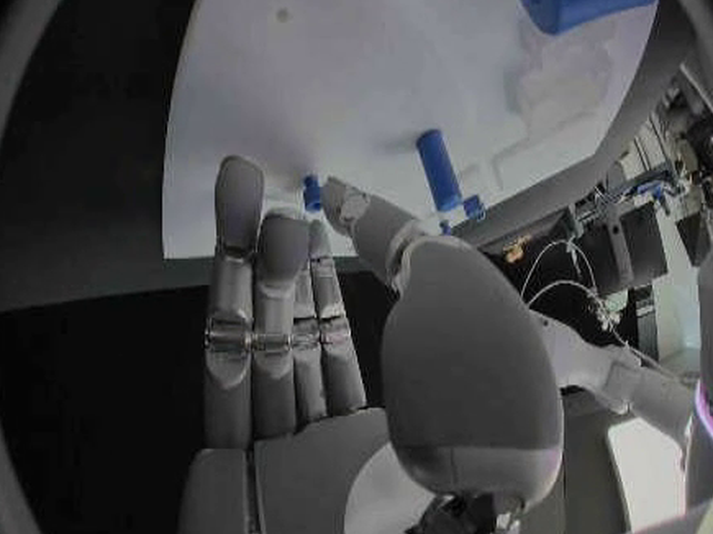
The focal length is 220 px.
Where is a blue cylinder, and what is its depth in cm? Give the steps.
Pixel: (445, 187)
Opposite edges: (426, 131), (451, 208)
Apparent size = √((451 − 426)² + (208 − 131)²) = 81 px
True size ≈ 4.0 cm
Depth = focal length × true size / apparent size = 220 × 4.0 / 81 = 10.9 cm
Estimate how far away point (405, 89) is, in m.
0.091
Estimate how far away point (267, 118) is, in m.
0.083
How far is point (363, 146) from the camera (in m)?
0.121
